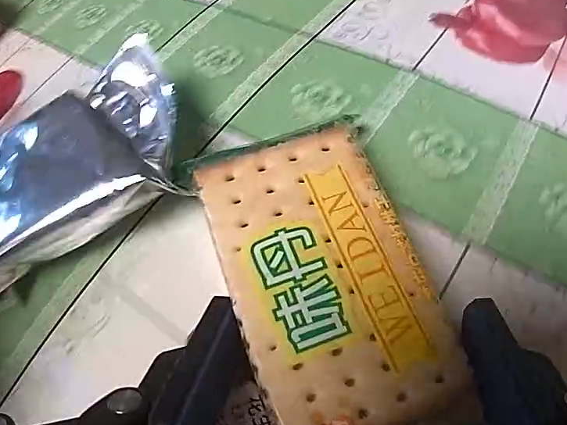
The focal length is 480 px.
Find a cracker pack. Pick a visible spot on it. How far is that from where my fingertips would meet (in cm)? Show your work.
Where the fingertips would meet: at (353, 316), depth ≈ 12.9 cm
Cracker pack: at (360, 366), depth ≈ 10.2 cm
Forward = object depth − fingertip depth = 10.2 − 12.9 = -2.7 cm
Right of the fingertips ≈ 0.1 cm
Down from the fingertips ≈ 0.4 cm
Distance = √(forward² + right² + down²) = √((-2.7)² + 0.1² + 0.4²) = 2.7 cm
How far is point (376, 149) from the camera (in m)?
0.161
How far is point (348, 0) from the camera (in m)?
0.212
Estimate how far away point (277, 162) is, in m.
0.133
